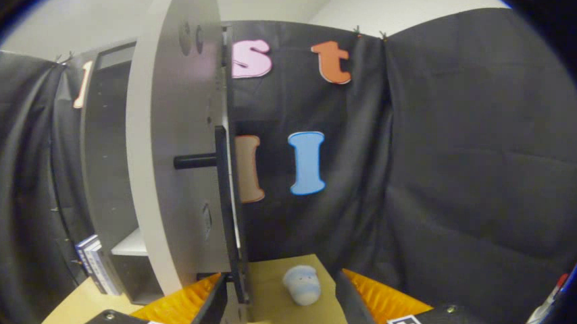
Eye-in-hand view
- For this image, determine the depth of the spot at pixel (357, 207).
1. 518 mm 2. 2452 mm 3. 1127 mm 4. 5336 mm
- 3. 1127 mm
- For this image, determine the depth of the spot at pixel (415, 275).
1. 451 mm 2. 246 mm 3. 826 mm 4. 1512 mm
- 3. 826 mm
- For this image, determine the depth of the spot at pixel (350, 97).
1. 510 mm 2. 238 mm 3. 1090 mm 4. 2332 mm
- 3. 1090 mm
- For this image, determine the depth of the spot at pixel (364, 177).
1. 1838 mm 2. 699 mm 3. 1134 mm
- 3. 1134 mm
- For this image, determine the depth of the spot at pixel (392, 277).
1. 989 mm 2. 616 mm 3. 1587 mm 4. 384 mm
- 1. 989 mm
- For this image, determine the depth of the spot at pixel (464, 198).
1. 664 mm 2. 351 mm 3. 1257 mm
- 1. 664 mm
